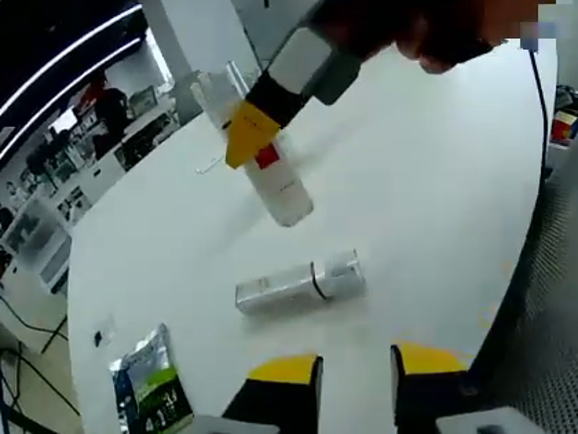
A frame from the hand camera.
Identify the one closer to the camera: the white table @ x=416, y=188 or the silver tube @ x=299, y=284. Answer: The silver tube.
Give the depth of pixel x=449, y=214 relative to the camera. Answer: 25.7 cm.
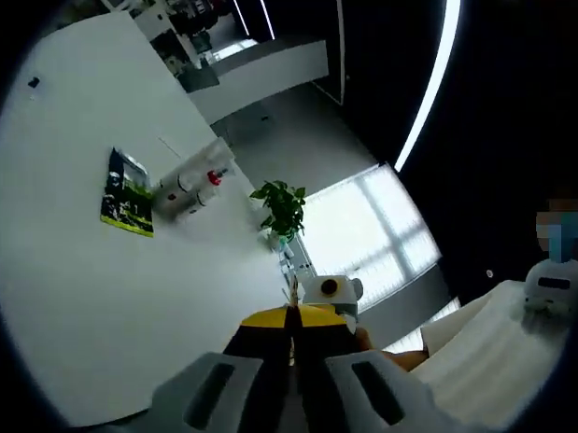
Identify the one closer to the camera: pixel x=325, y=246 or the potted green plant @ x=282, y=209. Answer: The potted green plant @ x=282, y=209.
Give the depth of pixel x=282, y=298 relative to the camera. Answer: 98.7 cm.
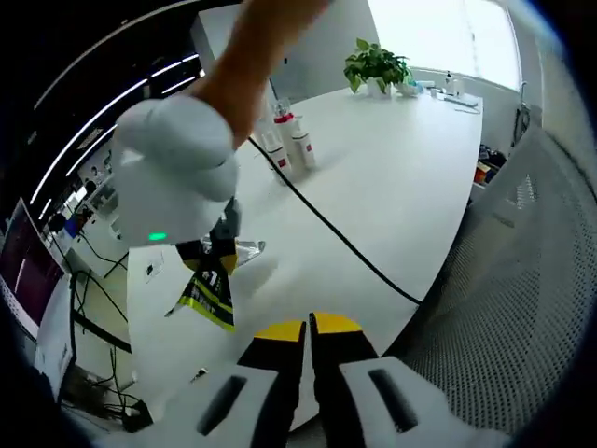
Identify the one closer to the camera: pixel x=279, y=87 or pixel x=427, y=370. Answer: Pixel x=427, y=370.
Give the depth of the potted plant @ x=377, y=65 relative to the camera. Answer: 71.2 cm.
